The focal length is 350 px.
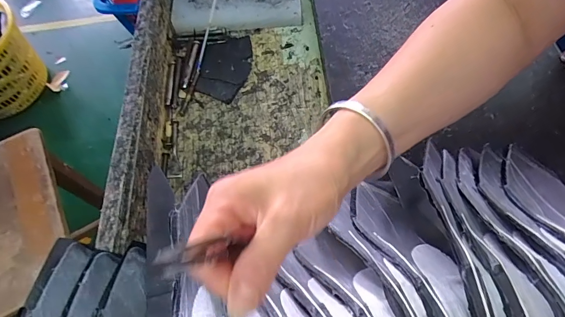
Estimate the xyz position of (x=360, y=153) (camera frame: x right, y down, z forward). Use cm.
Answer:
(4.8, -0.3, 21.7)

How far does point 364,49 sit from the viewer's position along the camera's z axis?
480 mm

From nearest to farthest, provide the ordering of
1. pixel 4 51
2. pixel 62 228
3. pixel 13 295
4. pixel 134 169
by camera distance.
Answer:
pixel 134 169, pixel 13 295, pixel 62 228, pixel 4 51

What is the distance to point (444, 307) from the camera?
0.256 metres

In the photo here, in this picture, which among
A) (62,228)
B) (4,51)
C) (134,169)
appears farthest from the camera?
(4,51)

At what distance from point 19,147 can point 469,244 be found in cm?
88.9

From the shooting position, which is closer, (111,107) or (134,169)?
(134,169)

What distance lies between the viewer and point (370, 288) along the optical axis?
296mm

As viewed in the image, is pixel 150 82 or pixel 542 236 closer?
pixel 542 236

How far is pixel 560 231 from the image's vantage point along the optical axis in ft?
1.012

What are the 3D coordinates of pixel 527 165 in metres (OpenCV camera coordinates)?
(0.259, 0.007, 0.368)

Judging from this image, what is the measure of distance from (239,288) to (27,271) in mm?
675

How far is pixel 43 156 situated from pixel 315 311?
2.479ft

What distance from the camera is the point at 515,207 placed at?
331mm

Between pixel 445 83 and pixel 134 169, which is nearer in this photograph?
pixel 445 83

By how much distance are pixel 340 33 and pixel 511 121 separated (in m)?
0.249

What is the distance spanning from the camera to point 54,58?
1722 mm

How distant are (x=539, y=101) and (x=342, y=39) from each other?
256 millimetres

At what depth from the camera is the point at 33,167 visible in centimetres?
75.2

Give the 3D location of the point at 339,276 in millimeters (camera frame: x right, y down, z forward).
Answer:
(50, 105, 310)

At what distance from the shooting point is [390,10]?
51.9 centimetres

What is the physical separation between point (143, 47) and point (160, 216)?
10.03 inches

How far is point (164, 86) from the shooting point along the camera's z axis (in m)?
0.486
